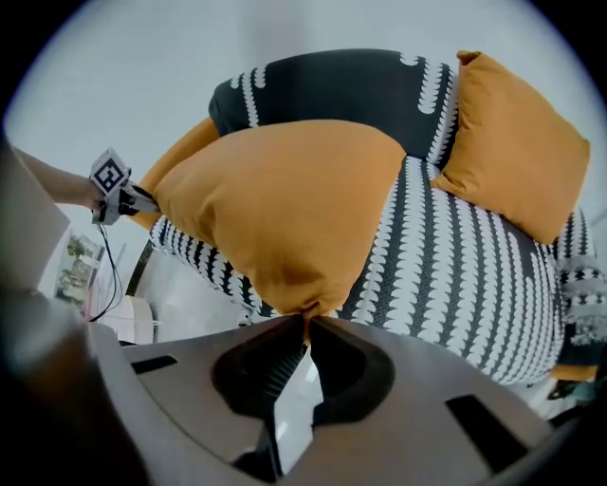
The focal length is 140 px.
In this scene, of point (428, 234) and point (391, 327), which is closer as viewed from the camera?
point (391, 327)

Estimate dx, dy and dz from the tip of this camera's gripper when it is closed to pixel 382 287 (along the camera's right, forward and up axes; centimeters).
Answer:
(13.1, 10.7, -1.8)

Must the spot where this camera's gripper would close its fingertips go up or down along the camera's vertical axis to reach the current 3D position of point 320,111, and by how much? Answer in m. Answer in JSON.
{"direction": "up", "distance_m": 0.467}

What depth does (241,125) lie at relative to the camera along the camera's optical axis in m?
0.469

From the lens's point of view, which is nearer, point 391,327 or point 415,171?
point 391,327

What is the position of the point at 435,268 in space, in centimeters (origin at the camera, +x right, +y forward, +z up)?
(22.3, 19.7, -4.3)

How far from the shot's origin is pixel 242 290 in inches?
10.48

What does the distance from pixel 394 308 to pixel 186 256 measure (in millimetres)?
507

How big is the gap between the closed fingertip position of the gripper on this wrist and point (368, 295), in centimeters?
15.6

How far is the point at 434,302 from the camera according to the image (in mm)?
177

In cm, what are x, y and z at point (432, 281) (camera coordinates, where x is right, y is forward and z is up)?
(21.1, 19.0, -6.4)

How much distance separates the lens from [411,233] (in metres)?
0.236

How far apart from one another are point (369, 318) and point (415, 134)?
490 mm

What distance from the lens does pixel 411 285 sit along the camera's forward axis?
200 millimetres

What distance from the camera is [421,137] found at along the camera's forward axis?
0.288 meters

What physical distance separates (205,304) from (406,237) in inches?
34.93

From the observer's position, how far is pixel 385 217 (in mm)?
264

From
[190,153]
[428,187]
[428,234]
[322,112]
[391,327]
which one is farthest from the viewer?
[190,153]

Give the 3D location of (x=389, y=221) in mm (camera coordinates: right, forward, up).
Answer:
(163, 259, 43)

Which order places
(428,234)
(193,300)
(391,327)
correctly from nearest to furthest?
(391,327), (428,234), (193,300)

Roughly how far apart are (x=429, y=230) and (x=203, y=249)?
1.613ft

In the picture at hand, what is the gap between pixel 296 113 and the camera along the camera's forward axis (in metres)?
0.383

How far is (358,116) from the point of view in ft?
1.072

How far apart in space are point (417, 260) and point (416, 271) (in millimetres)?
21

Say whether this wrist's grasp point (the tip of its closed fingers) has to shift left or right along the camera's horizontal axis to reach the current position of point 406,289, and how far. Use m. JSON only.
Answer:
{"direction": "right", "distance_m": 0.169}

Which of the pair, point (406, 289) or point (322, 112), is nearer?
point (406, 289)
